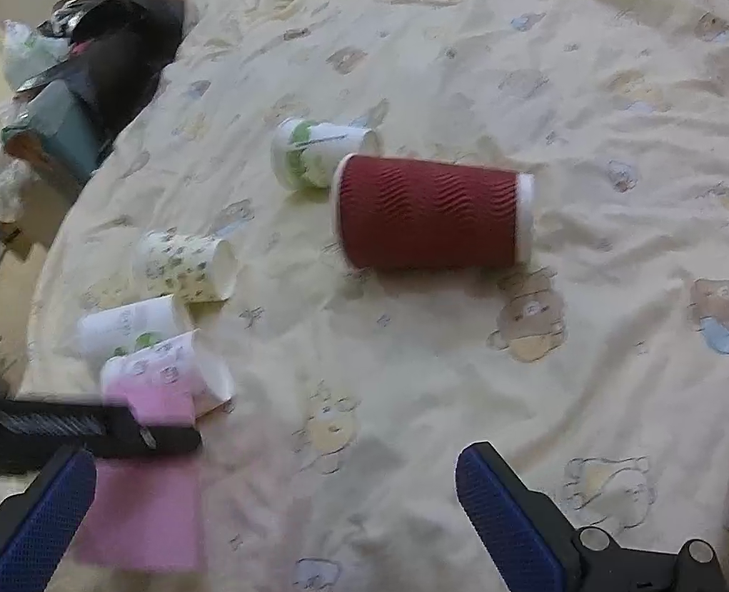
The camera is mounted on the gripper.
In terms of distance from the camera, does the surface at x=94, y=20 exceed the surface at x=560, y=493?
yes
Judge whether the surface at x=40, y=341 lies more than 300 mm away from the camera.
yes
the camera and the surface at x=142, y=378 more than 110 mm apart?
yes
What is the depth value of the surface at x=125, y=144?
594 mm or so.
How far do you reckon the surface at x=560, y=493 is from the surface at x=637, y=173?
About 245 mm apart.
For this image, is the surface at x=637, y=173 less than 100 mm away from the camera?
no
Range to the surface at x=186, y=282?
It's roughly 338 mm from the lens.
